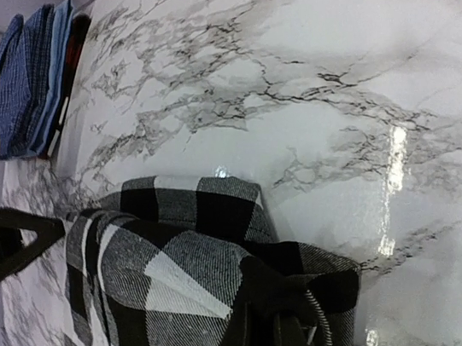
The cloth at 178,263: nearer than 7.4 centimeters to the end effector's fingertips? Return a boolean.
true
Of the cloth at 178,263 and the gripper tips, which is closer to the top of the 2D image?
the cloth at 178,263
